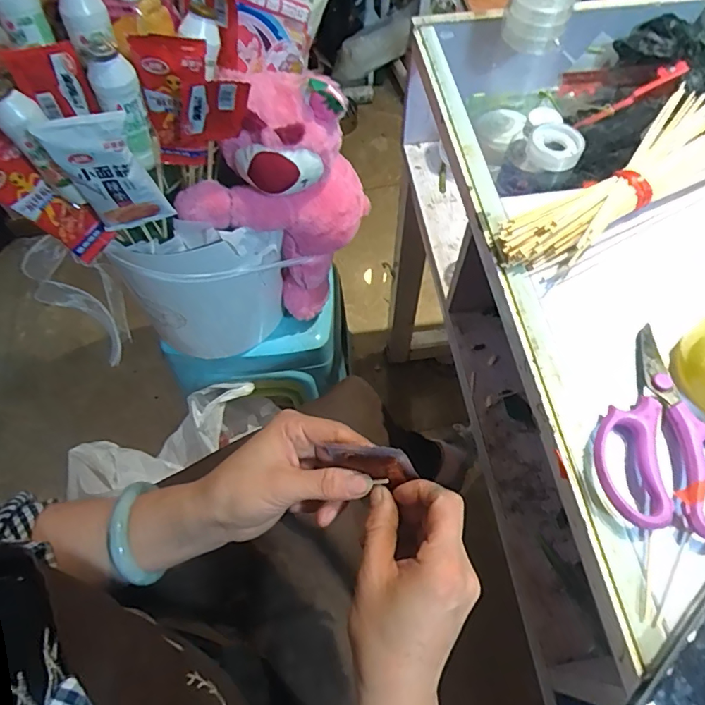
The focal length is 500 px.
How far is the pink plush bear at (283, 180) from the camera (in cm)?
62.3
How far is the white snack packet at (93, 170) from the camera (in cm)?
46.7
